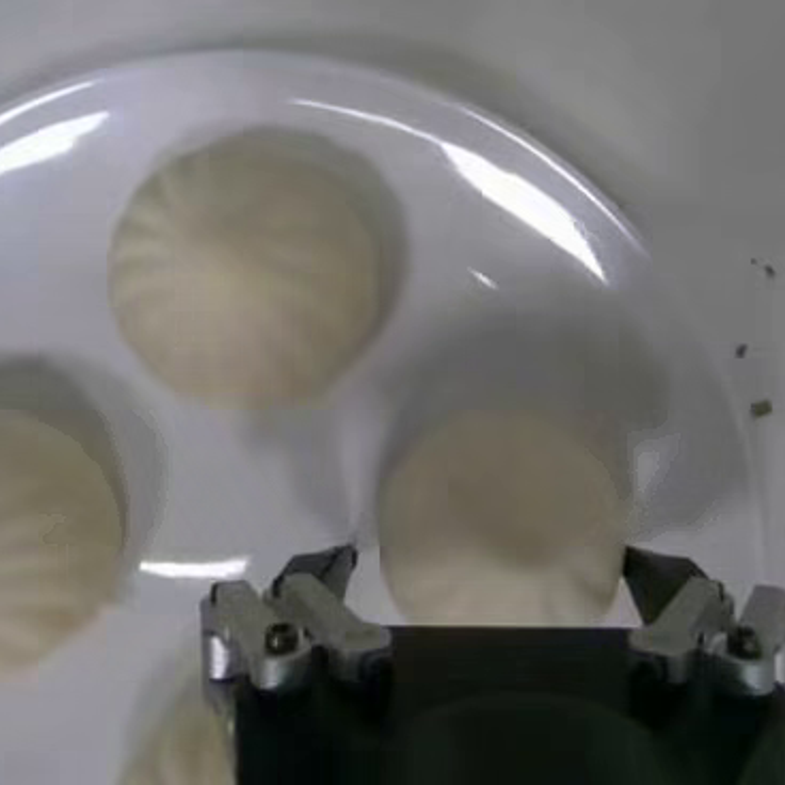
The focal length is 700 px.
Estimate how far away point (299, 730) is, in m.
0.132
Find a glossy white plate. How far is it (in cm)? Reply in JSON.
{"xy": [532, 195], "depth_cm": 22.3}
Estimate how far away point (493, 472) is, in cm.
22.9
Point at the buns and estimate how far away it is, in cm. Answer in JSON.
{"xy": [257, 265], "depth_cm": 20.8}
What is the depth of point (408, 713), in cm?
13.5
